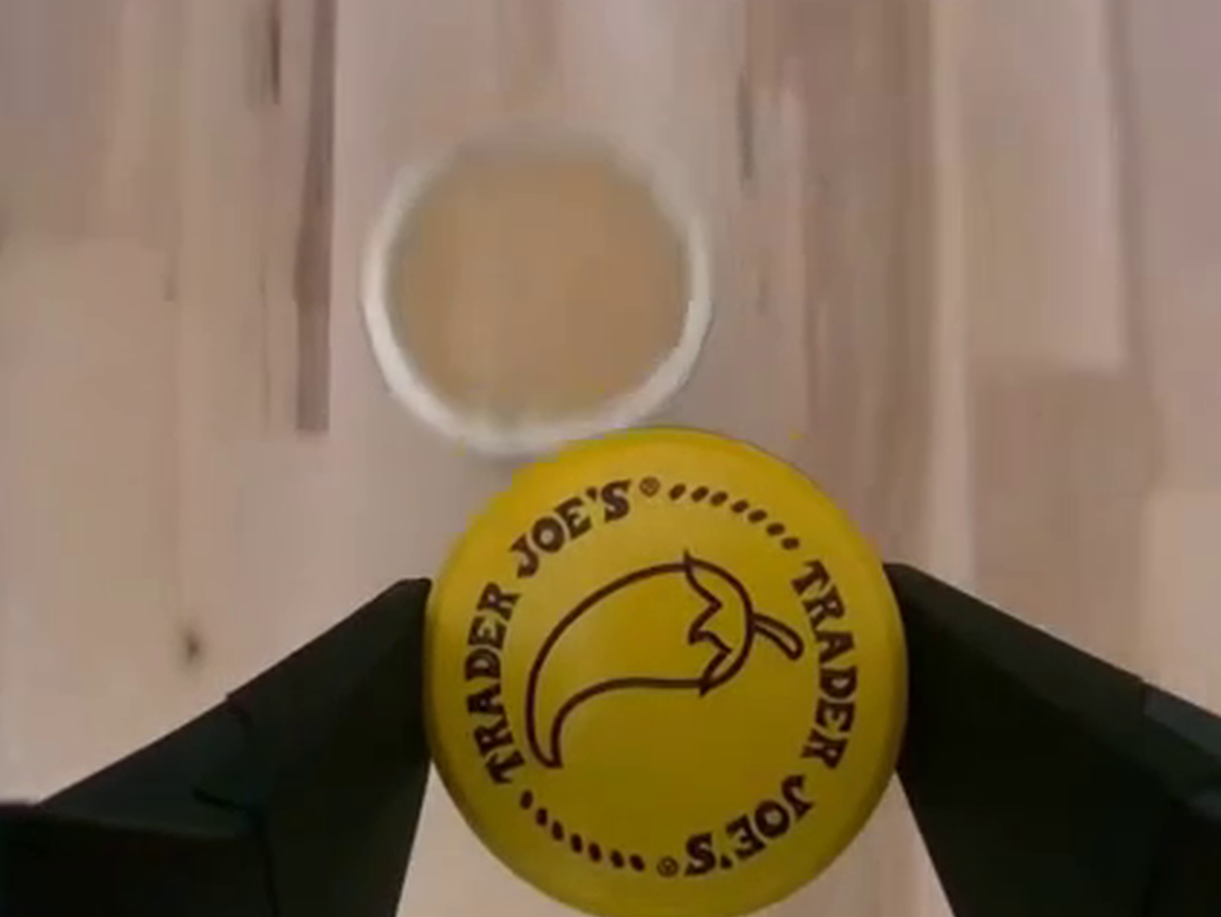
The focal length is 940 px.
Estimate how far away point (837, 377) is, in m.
0.262
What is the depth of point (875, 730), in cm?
8.8
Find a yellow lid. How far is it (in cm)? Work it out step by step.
Pixel: (664, 666)
Endpoints: (429, 678), (904, 678)
Apparent size = 904 - 429 = 475 px
Actual size ≈ 4.6 cm
Distance = focal length * actual size / apparent size = 940 * 4.6 / 475 = 9.1 cm
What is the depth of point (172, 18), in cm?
27.8
